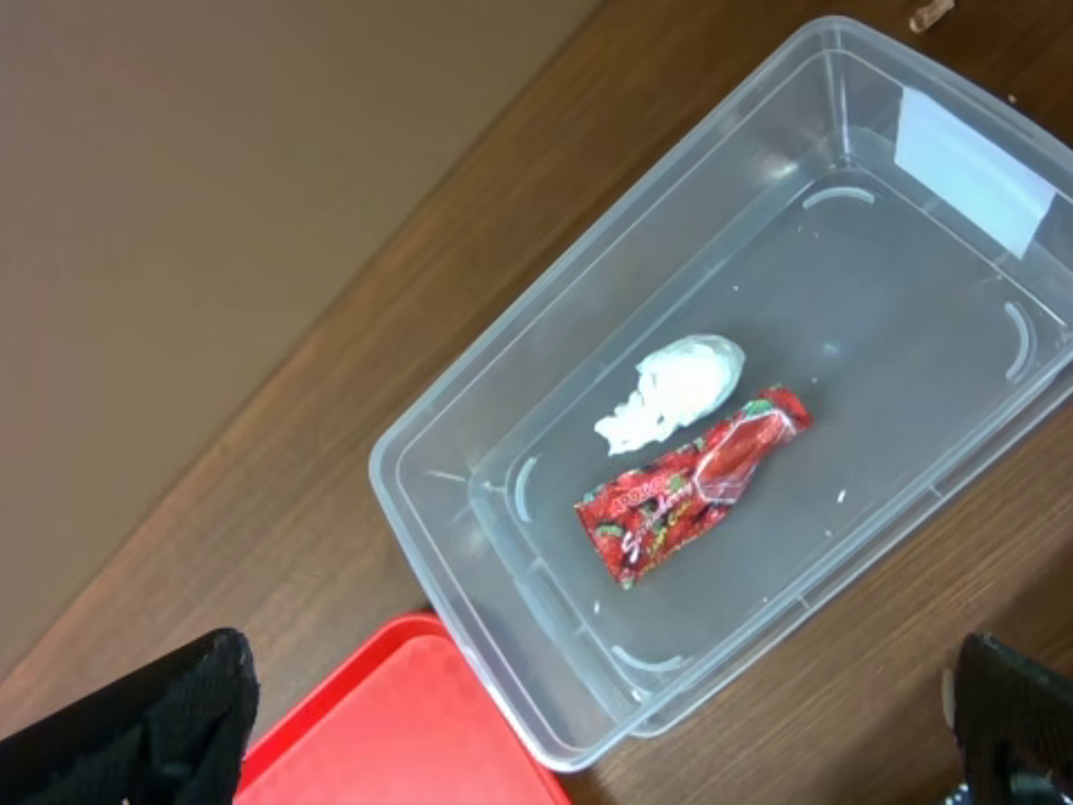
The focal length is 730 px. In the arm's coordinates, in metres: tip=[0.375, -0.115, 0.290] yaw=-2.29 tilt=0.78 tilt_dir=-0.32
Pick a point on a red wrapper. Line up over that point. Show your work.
Red wrapper: at (665, 502)
Where the gripper would land: (817, 622)
Error right in the picture ≈ -0.075 m
Error up in the picture ≈ 0.062 m
Picture right, in the arm's axes = (cos(yaw), sin(yaw)) = (cos(-2.29), sin(-2.29)) = (-0.659, -0.752)
Picture up, in the arm's axes = (-sin(yaw), cos(yaw)) = (0.752, -0.659)
Move = error right × picture right + error up × picture up = -0.075 × (-0.659, -0.752) + 0.062 × (0.752, -0.659) = (0.096, 0.016) m
New position = tip + move = (0.375, -0.115) + (0.096, 0.016) = (0.471, -0.099) m
Length of the move = √(0.096² + 0.016²) = 0.097 m
Already lined up (within 0.02 m)? 0.097 ≥ 0.02, so no
